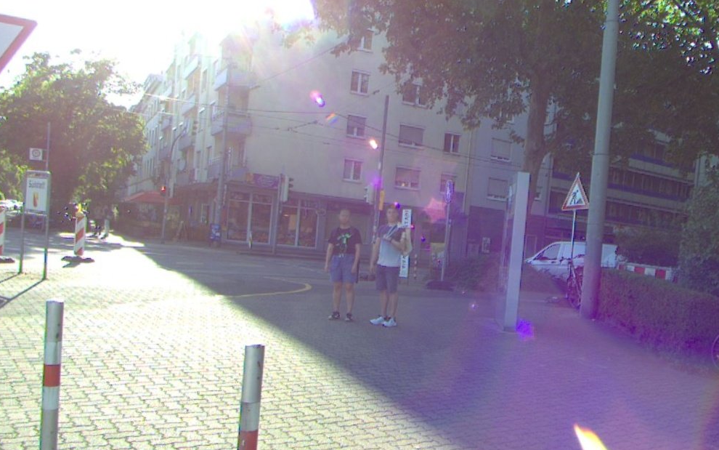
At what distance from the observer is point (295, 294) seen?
14933mm

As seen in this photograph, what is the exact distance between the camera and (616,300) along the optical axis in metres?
12.0

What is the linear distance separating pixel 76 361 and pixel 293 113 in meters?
39.4

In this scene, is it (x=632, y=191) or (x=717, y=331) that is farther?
(x=632, y=191)

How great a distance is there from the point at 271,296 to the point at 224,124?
103 feet

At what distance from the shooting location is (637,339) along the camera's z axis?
1050 cm

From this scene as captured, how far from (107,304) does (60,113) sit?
37.1 meters

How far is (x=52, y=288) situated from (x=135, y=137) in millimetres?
32112

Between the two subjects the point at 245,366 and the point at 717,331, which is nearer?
the point at 245,366

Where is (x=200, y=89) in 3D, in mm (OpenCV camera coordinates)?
(-11865, -9750, 57308)

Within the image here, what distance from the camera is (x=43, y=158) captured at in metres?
40.2

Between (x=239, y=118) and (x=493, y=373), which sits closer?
(x=493, y=373)

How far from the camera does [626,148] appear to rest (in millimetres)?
22280

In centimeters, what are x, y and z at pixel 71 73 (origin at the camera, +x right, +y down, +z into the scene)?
(-1682, -847, 4579)

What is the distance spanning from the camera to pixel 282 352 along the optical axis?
7.93m

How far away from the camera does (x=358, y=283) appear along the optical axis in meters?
10.8

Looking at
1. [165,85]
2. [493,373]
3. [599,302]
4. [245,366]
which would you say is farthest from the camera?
[165,85]

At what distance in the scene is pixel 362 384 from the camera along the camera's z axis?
6.62 meters

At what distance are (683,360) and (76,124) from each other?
4603cm

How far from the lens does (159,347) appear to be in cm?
781

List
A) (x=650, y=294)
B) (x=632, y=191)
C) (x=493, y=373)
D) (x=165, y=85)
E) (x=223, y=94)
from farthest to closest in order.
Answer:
(x=165, y=85) → (x=632, y=191) → (x=223, y=94) → (x=650, y=294) → (x=493, y=373)

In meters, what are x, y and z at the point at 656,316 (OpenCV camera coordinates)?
(4.05, 1.19, 9.29)

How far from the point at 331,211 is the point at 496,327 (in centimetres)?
3575
